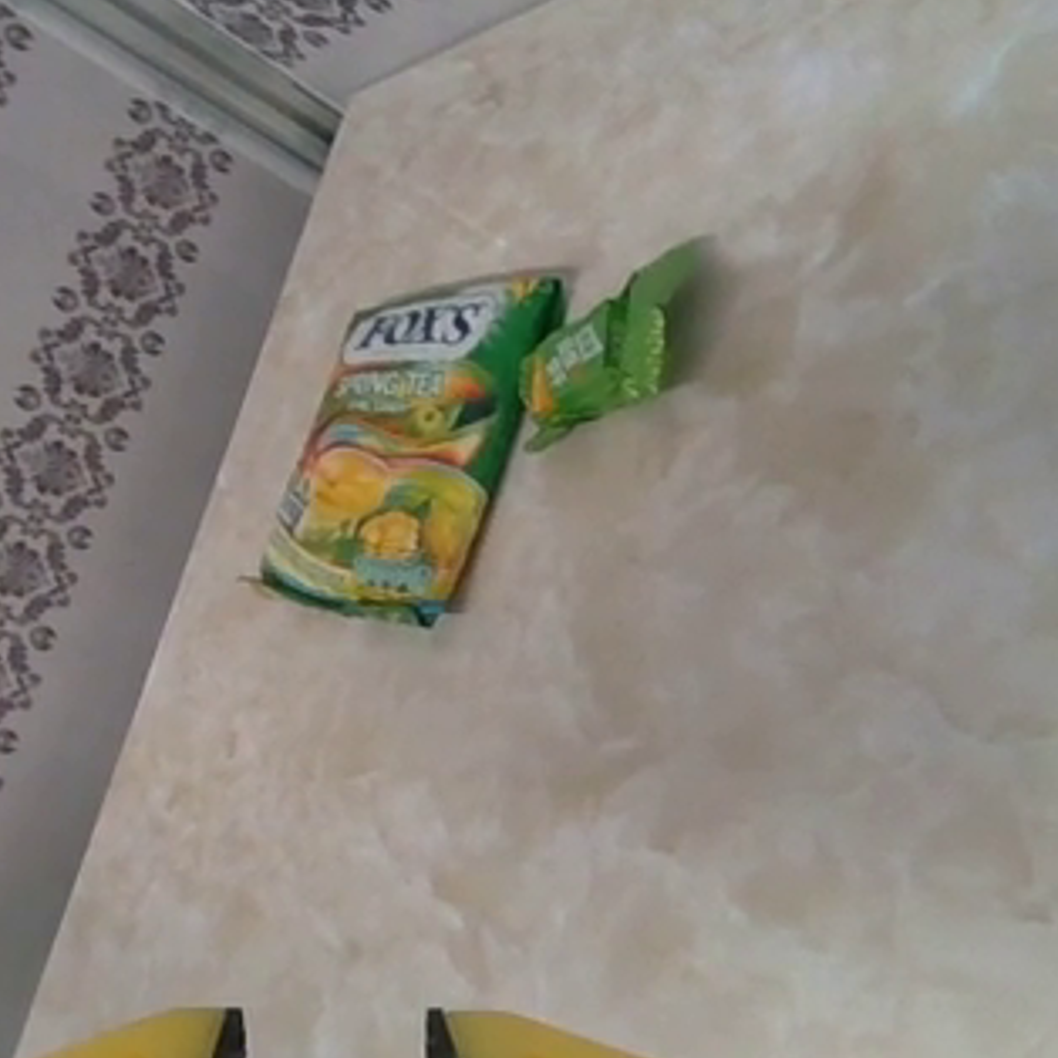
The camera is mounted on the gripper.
camera depth of the candy packet at pixel (392, 483) (cm)	53.6
true length of the candy packet at pixel (392, 483) (cm)	14.9
the green sachet at pixel (604, 365) distance from lens (cm)	45.7
